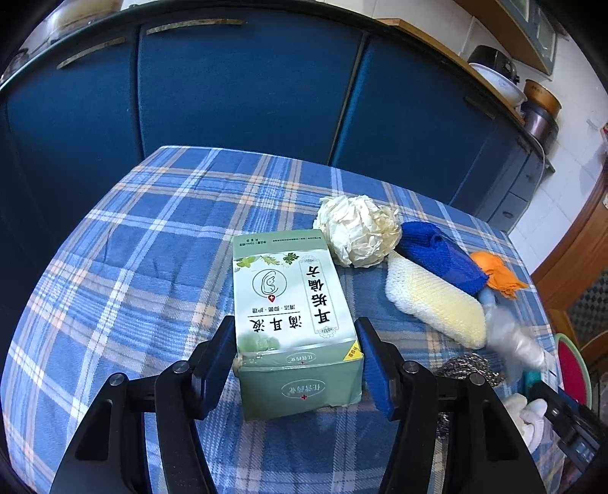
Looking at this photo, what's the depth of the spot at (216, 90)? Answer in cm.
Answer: roughly 29.2 cm
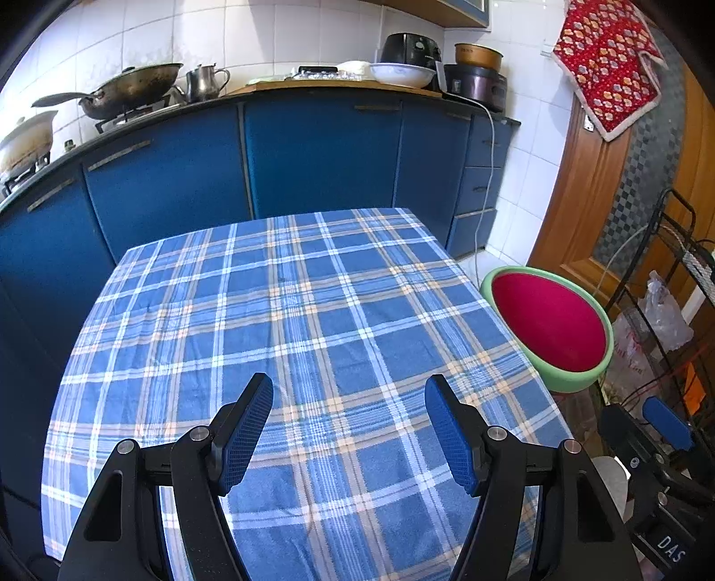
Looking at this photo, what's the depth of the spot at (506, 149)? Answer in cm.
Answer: roughly 103.8 cm
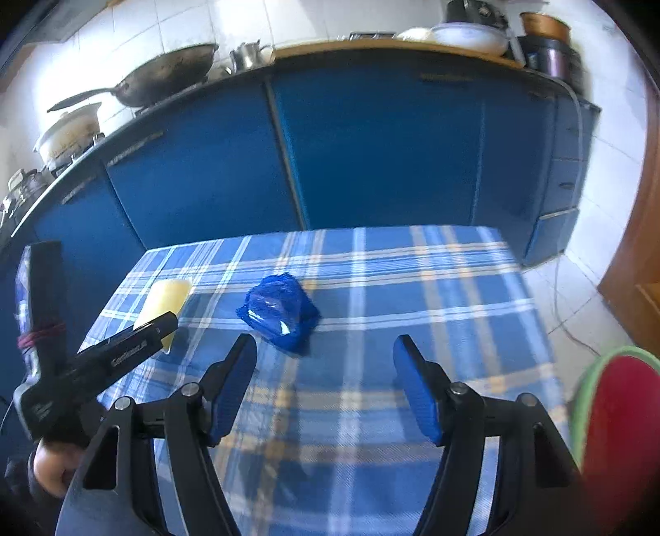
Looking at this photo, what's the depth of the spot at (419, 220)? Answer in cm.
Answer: roughly 59.5 cm
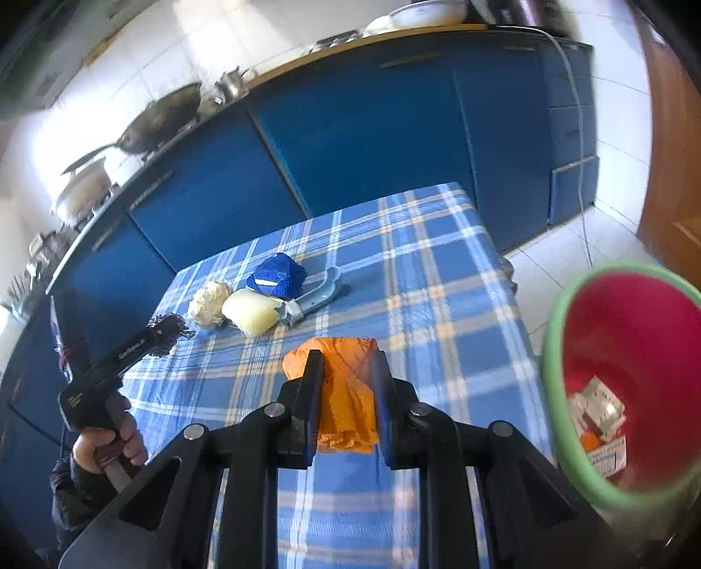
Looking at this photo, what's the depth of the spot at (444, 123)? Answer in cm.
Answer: roughly 53.4 cm
